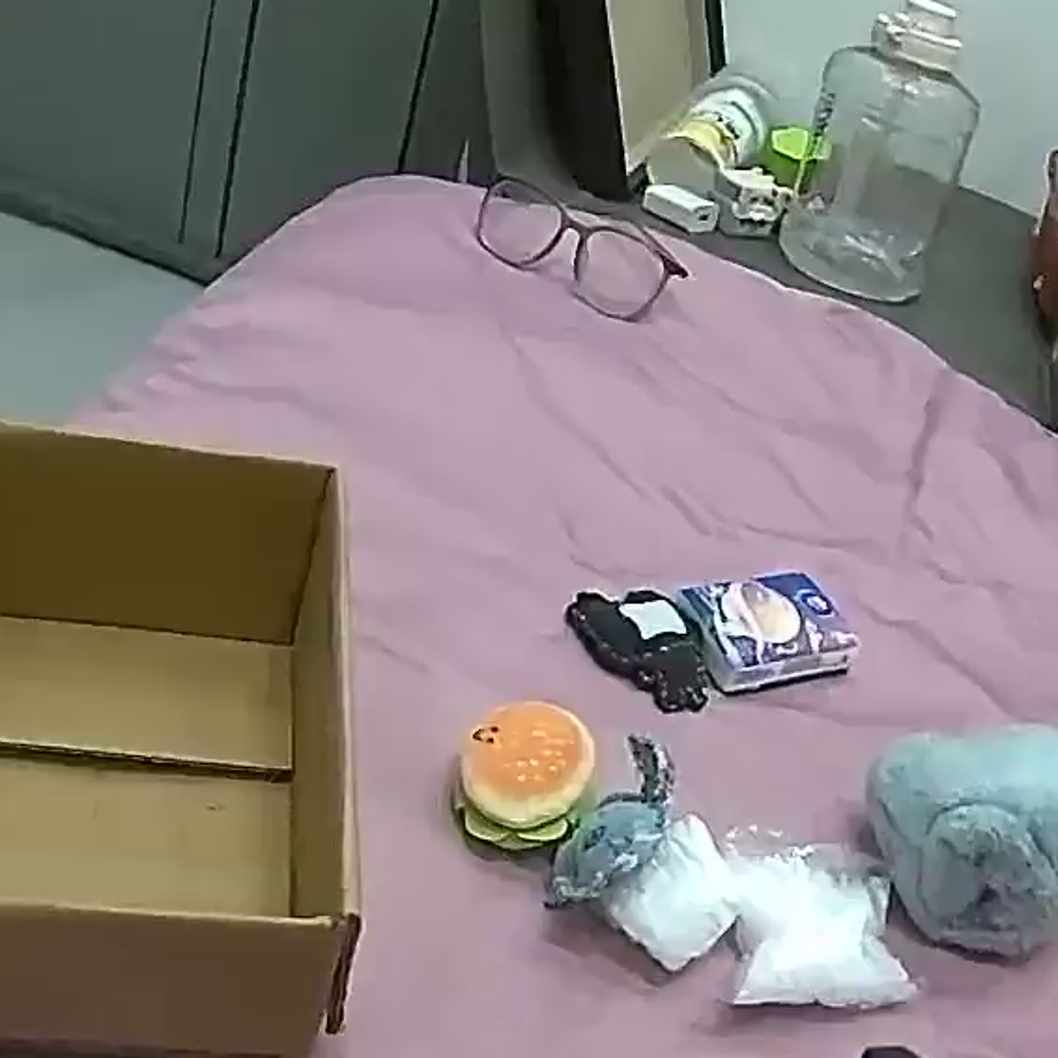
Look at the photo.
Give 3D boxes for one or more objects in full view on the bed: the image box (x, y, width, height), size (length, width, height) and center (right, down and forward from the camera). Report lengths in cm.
white plastic packet: [596, 815, 140, 159], [4.0, 3.7, 3.6], [5.3, 13.4, 48.3] cm
white plastic packet: [723, 830, 191, 179], [8.2, 6.7, 2.6], [10.4, 14.3, 49.9] cm
hamburger toy: [452, 701, 144, 151], [5.2, 4.8, 2.7], [-0.4, 9.6, 51.9] cm

